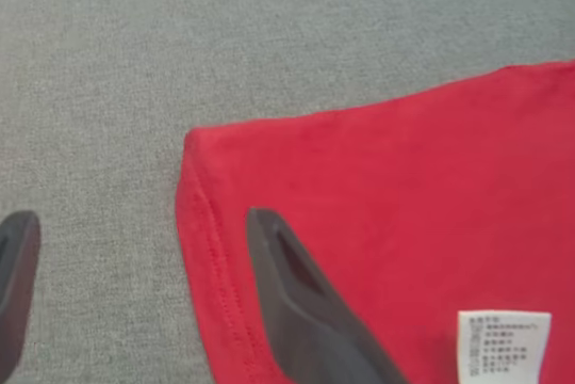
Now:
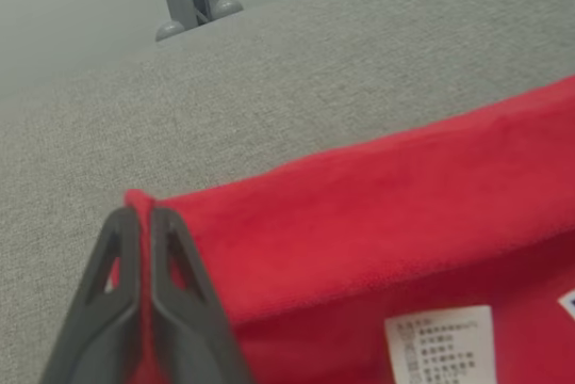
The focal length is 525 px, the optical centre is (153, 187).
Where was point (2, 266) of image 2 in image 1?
[116, 56]
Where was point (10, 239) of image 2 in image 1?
[121, 39]
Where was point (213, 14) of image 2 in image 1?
out of view
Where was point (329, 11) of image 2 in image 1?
out of view
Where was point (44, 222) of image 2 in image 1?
[151, 31]
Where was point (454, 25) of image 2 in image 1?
out of view
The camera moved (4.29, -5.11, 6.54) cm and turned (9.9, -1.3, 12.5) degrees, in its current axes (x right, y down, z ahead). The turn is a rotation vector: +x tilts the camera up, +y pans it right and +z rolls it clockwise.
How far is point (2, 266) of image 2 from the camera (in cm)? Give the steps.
In image 1: (116, 56)
Lens distortion: small
Corrected for the turn = (116, 56) rotated by (-9.9, 1.3, -12.5) degrees = (112, 158)
Shift in x = 112 − 2 = 110 px
Pixels from centre = 112 − 153 = -41 px
Depth = (focal length × move right − pixels from centre × move ahead) / shift = (525 × 4.29 − (-41) × 6.54) / 110 = (2252.25 − (-268.14)) / 110 = 2520.39 / 110 = 22.9 cm
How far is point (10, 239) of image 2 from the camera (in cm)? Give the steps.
In image 1: (121, 39)
Lens distortion: small
Corrected for the turn = (121, 39) rotated by (-9.9, 1.3, -12.5) degrees = (113, 141)
Shift in x = 113 − 10 = 103 px
Pixels from centre = 113 − 153 = -40 px
Depth = (focal length × move right − pixels from centre × move ahead) / shift = (525 × 4.29 − (-40) × 6.54) / 103 = (2252.25 − (-261.6)) / 103 = 2513.85 / 103 = 24.4 cm
